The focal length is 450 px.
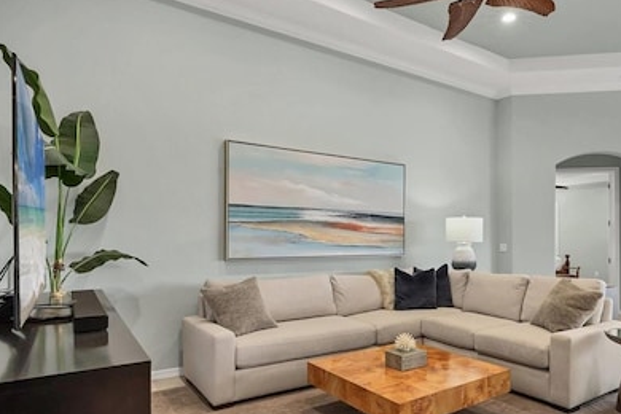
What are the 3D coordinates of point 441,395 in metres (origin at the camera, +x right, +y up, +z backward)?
(0.75, -1.08, -2.39)

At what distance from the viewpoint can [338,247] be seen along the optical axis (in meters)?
4.84

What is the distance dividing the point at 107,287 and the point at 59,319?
6.34 ft

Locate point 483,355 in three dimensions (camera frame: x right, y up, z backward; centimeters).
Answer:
(145, -125, -348)

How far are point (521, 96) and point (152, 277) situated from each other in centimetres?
534

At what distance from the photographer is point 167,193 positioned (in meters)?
4.05

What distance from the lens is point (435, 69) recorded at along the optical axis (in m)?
5.73

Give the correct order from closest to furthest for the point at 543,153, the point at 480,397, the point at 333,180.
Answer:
the point at 480,397
the point at 333,180
the point at 543,153

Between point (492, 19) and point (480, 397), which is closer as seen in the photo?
point (480, 397)

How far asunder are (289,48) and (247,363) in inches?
124

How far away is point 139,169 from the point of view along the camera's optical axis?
3.96 meters

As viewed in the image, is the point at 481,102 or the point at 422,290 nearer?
the point at 422,290

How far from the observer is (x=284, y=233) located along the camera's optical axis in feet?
14.8

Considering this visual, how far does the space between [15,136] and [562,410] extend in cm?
337

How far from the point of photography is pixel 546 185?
600 cm

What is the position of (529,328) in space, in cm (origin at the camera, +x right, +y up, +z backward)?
(182, -101, -342)

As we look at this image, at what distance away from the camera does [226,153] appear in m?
4.30

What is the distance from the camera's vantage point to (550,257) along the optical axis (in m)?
5.88

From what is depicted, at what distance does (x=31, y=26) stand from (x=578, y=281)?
4.66 m

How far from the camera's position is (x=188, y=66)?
4260mm

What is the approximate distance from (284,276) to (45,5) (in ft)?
9.40

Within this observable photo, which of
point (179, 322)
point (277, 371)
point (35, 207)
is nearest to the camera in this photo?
point (35, 207)
